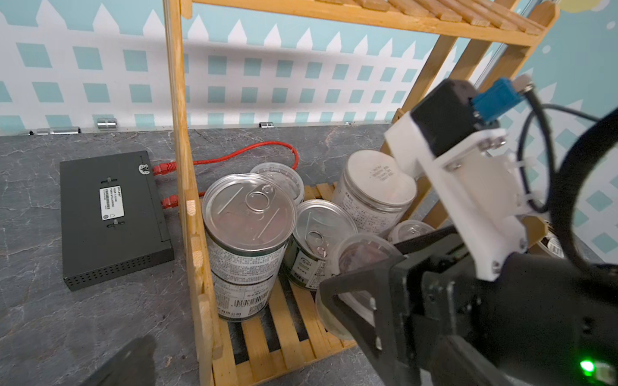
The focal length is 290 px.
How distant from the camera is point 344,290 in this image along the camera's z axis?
192mm

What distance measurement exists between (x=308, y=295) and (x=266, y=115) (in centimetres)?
36.7

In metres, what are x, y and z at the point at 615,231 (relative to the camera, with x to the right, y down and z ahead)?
(0.585, 0.069, 0.593)

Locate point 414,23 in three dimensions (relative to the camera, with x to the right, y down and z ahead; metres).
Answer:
(0.069, -0.105, 0.195)

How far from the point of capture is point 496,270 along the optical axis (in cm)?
14.7

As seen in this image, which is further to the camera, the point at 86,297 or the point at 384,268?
the point at 86,297

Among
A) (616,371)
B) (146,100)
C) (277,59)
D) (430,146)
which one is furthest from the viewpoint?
(277,59)

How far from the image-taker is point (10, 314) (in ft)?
0.811

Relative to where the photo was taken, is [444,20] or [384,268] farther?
[444,20]

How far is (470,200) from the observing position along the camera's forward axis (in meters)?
0.155

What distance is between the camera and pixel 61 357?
23.9cm

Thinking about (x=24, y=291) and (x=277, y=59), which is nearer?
(x=24, y=291)

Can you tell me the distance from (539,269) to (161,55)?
0.488 metres

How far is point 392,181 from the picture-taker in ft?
1.084

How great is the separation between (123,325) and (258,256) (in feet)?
0.574

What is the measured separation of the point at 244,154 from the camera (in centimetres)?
47.7

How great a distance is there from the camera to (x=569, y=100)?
2.076 ft

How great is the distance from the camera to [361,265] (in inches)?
8.79

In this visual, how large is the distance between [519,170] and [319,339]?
233mm

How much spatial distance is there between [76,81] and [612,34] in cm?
91.9

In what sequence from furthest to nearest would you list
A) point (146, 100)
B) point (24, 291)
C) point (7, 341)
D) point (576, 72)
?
point (576, 72) > point (146, 100) > point (24, 291) > point (7, 341)

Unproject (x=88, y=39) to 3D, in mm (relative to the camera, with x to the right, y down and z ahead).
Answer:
(-299, -194, 370)

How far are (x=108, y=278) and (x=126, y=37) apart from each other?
0.307 metres
